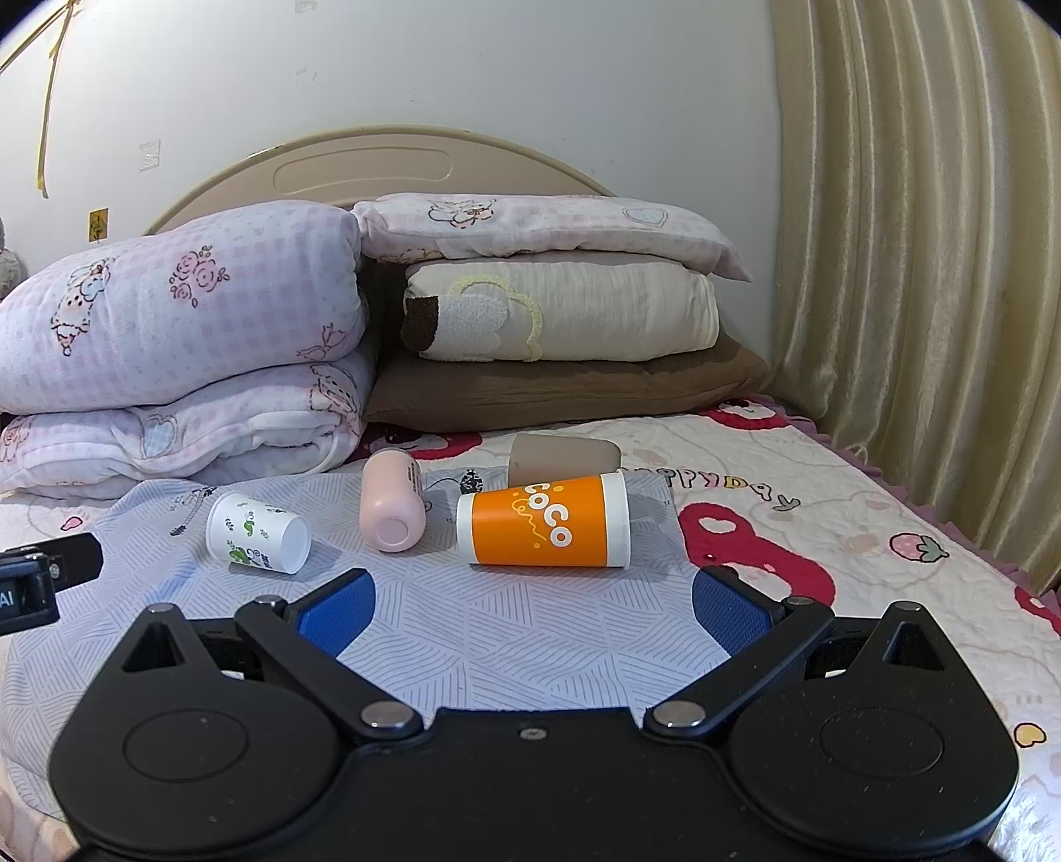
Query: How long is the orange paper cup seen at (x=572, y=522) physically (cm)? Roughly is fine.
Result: Estimated 14 cm.
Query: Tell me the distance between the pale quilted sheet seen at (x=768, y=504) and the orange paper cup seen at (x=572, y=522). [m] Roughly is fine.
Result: The distance is about 0.31 m.
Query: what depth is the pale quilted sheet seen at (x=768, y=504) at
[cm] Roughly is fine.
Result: 56 cm, roughly.
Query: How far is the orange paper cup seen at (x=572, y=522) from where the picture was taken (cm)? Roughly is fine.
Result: Close to 38 cm.
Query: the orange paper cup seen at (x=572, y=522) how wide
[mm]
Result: About 67 mm across.
